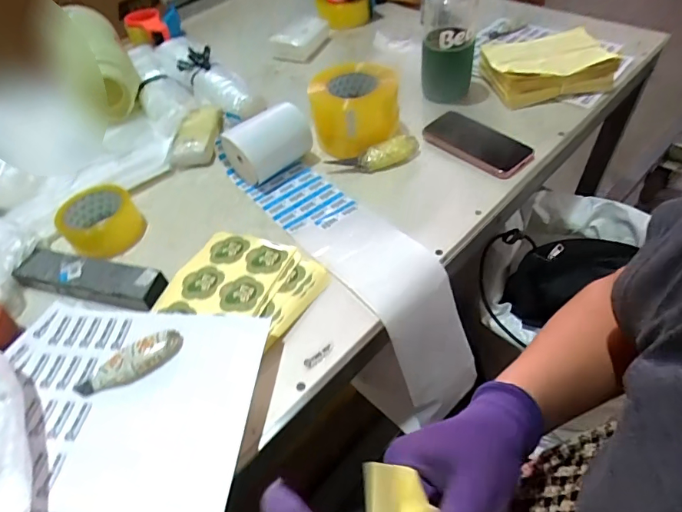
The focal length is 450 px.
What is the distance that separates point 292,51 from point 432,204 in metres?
0.479

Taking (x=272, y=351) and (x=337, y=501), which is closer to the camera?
(x=272, y=351)

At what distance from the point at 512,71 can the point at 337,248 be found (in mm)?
437

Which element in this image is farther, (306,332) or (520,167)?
(520,167)

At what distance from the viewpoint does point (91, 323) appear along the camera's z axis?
50.3cm

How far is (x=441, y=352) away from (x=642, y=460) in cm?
35.9

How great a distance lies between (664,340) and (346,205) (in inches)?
17.41

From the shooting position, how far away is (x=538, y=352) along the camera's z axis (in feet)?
1.231

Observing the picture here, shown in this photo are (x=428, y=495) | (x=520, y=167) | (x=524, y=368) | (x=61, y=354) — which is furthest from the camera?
(x=520, y=167)

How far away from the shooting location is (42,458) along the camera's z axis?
0.412 metres

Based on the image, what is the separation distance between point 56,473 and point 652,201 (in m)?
1.580

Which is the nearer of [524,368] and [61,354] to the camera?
[524,368]

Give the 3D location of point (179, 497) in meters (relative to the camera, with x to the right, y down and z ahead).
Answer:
(-0.140, 0.208, 0.387)

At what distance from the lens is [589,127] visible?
2.563 ft

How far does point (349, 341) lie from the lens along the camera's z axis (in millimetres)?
497

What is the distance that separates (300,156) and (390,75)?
18.4 cm

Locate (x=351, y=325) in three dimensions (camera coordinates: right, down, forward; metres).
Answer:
(0.012, 0.079, 0.511)

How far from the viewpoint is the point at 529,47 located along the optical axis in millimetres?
712

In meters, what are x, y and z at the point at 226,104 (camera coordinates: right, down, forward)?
(-0.202, -0.266, 0.789)

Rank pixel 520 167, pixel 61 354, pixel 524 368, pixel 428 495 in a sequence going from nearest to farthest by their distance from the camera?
pixel 428 495
pixel 524 368
pixel 61 354
pixel 520 167

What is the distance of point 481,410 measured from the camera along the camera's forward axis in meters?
0.315

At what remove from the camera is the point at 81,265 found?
1.861 feet

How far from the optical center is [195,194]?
27.09 inches
